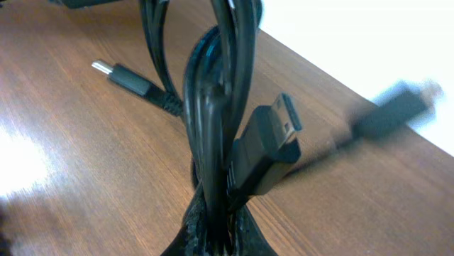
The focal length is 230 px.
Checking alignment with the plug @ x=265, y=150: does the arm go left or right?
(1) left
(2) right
2

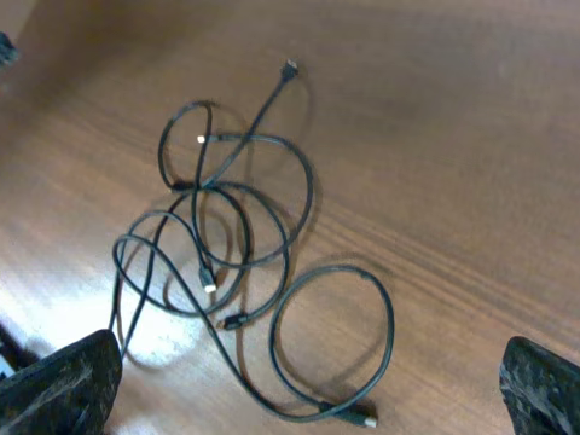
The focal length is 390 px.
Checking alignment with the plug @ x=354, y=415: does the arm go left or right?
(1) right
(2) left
1

